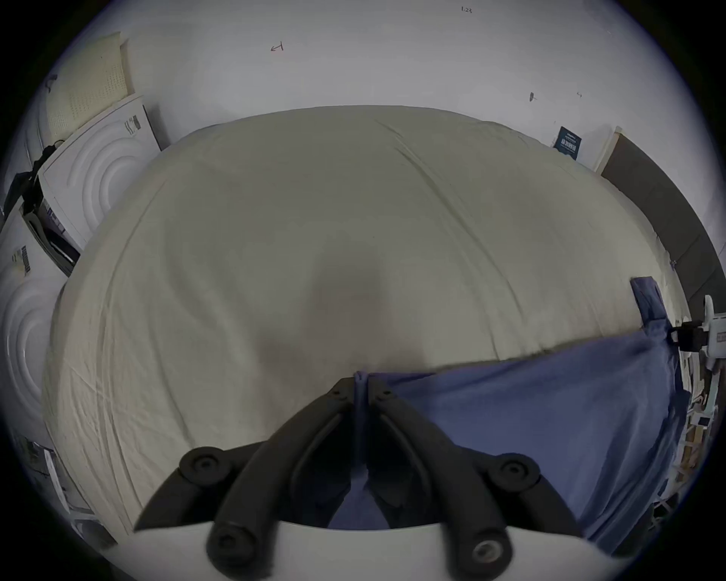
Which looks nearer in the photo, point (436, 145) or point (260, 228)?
point (260, 228)

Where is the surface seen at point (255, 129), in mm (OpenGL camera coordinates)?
(-277, 416, -403)

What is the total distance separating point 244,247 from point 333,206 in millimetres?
94

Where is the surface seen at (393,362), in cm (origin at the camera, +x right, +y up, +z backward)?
(1.8, -4.4, -12.7)

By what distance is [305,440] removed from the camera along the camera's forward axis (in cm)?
6.1

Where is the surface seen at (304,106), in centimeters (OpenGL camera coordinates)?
(-22.0, 69.8, -58.9)

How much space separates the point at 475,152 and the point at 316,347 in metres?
0.414

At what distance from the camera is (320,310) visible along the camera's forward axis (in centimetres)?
14.4

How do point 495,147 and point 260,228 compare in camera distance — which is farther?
point 495,147

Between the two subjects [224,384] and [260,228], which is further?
[260,228]

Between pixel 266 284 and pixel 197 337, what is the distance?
0.070 m

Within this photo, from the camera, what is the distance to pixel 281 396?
0.115 meters

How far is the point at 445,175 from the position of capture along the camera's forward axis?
0.242 metres

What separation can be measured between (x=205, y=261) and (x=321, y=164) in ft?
0.620

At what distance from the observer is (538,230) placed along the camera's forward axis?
196 mm

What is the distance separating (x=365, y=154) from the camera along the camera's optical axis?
0.873 ft

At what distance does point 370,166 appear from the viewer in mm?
246

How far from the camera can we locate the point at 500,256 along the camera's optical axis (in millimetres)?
171

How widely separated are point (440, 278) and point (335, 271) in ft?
0.265

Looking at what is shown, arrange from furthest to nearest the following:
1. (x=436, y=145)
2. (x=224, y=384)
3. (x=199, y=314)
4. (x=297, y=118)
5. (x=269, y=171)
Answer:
(x=297, y=118) → (x=436, y=145) → (x=269, y=171) → (x=199, y=314) → (x=224, y=384)

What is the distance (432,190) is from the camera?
0.715ft

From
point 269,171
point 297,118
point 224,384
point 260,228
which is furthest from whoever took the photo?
point 297,118

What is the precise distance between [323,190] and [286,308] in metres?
0.141
